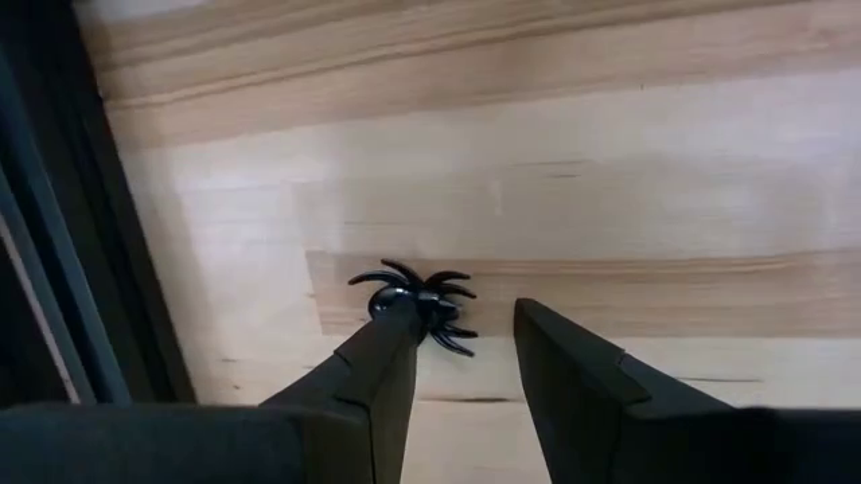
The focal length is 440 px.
TCP correction for the small black plastic spider at [428, 291] - 1.1 cm left, 0.9 cm up
